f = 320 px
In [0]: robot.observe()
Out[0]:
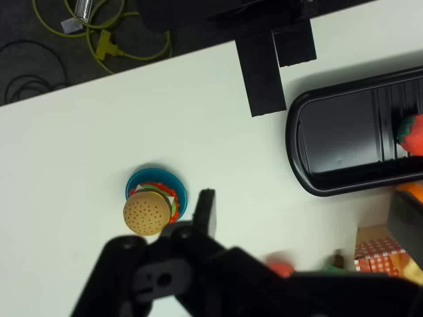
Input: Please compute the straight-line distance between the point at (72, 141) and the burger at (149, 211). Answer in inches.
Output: 6.7
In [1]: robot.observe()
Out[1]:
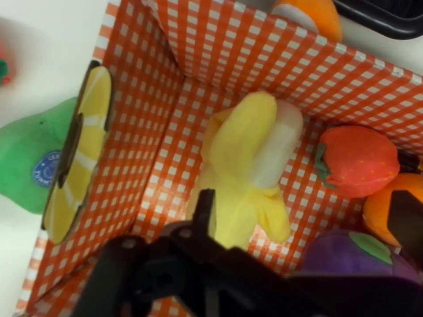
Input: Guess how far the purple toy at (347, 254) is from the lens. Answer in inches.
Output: 8.0
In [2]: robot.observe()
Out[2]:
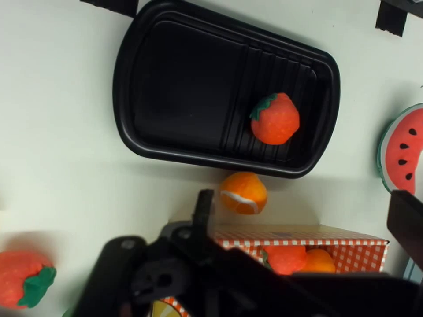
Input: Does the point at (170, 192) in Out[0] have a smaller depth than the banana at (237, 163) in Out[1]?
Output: no
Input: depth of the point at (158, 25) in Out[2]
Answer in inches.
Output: 12.6
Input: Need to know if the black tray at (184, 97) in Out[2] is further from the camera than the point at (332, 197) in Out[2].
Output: no
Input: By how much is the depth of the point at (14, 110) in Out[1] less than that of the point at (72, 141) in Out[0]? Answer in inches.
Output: 10.4
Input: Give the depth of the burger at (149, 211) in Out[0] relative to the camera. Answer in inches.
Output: 18.5
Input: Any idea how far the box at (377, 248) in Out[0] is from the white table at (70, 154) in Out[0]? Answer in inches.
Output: 18.6
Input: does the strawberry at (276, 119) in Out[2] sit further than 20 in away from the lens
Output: no
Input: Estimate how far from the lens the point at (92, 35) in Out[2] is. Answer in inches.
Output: 12.3
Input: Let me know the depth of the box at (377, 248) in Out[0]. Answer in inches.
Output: 16.1
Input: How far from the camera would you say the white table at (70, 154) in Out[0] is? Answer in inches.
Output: 20.9
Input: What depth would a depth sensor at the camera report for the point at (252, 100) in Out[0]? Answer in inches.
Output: 17.7
